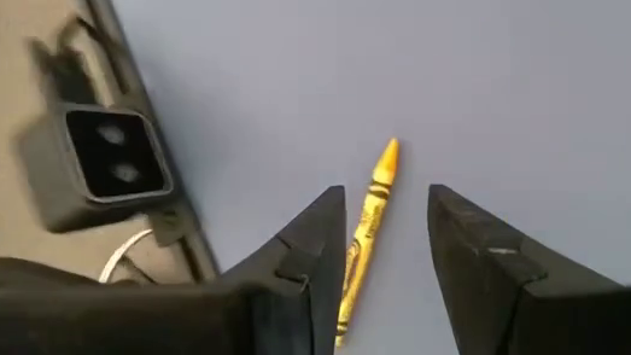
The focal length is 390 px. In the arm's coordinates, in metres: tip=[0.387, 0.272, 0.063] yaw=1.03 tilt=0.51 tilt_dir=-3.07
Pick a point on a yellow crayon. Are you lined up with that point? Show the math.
Yellow crayon: at (360, 251)
Going straight down, the gripper lands at: (421, 186)
Error right in the picture ≈ -0.026 m
Error up in the picture ≈ -0.027 m
Picture right, in the arm's axes = (cos(yaw), sin(yaw)) = (cos(1.03), sin(1.03)) = (0.515, 0.857)
Picture up, in the arm's axes = (-sin(yaw), cos(yaw)) = (-0.857, 0.515)
Move = error right × picture right + error up × picture up = -0.026 × (0.515, 0.857) + (-0.027) × (-0.857, 0.515) = (0.010, -0.036) m
Goal = tip + move = (0.387, 0.272) + (0.010, -0.036) = (0.397, 0.236) m
Length of the move = √(0.010² + (-0.036)²) = 0.037 m
Lined up (within 0.02 m)? 0.037 ≥ 0.02, so no
